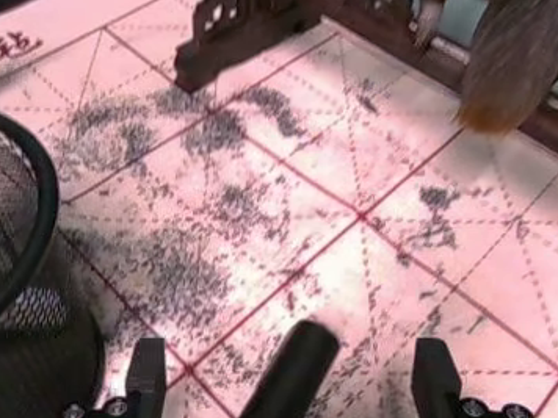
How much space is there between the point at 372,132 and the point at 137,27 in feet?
0.51

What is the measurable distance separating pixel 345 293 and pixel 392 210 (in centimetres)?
4.9

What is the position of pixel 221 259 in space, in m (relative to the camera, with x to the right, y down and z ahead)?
(-0.024, 0.021, 0.261)

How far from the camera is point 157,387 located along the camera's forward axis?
0.487ft

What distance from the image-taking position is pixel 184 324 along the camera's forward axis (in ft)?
0.79

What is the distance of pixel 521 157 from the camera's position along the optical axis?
1.004ft

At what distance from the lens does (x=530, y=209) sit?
0.29 metres

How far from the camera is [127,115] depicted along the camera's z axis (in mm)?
312

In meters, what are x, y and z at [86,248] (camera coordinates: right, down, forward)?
(-0.082, 0.016, 0.262)

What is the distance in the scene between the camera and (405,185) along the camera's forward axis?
0.29 meters

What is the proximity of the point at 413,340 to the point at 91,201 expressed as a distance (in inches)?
5.92

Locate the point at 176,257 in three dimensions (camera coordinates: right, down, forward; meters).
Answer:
(-0.043, 0.020, 0.261)

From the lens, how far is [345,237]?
0.27m

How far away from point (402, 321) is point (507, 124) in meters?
0.09

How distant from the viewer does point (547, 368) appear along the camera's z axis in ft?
0.78

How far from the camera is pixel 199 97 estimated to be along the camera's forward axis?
1.056 feet

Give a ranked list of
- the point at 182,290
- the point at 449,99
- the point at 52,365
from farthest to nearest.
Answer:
1. the point at 449,99
2. the point at 182,290
3. the point at 52,365

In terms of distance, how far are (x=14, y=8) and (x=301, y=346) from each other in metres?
0.28

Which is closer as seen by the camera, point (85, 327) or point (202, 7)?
point (85, 327)

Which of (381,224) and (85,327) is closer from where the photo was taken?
(85,327)

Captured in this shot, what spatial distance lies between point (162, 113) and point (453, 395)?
0.21m

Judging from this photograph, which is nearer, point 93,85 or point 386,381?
point 386,381

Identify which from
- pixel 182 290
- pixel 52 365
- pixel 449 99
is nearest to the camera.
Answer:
pixel 52 365
